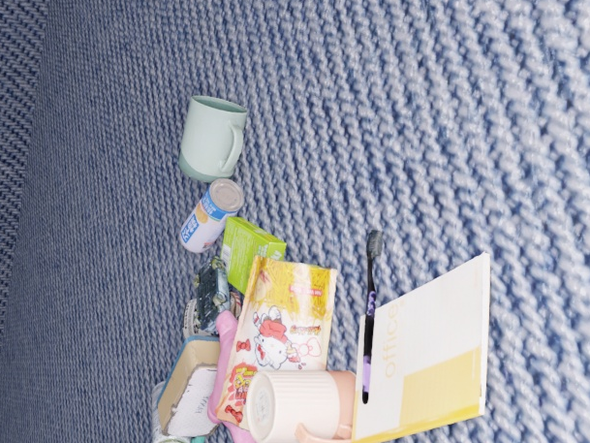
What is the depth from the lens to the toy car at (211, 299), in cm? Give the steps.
Edge pixels: (214, 256), (212, 333)
Actual span across the view ≈ 10.6 cm
Span in the image = √((214 − 212)² + (333 − 256)²) = 77 px
Focal length ≈ 890 px
Distance from the camera = focal length × actual span / span in the image = 890 × 10.6 / 77 = 122.5 cm
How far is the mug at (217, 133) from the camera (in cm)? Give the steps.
Edge pixels: (222, 99), (203, 182)
Actual span across the view ≈ 12.0 cm
Span in the image = √((222 − 203)² + (182 − 99)²) = 85 px
Distance from the camera = focal length × actual span / span in the image = 890 × 12.0 / 85 = 125.6 cm
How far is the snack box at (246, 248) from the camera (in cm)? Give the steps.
Edge pixels: (225, 225), (283, 259)
Actual span across the view ≈ 9.1 cm
Span in the image = √((283 − 225)² + (259 − 225)²) = 67 px
Distance from the camera = focal length × actual span / span in the image = 890 × 9.1 / 67 = 120.9 cm
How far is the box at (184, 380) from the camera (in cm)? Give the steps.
Edge pixels: (193, 335), (186, 437)
Actual span across the view ≈ 14.4 cm
Span in the image = √((193 − 186)² + (437 − 335)²) = 102 px
Distance from the camera = focal length × actual span / span in the image = 890 × 14.4 / 102 = 125.6 cm
